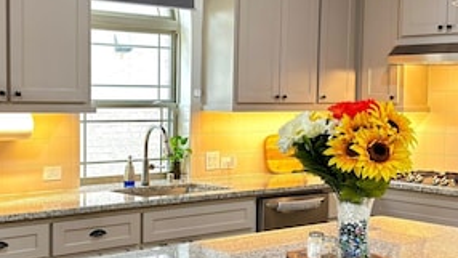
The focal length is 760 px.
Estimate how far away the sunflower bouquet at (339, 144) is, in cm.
214.5
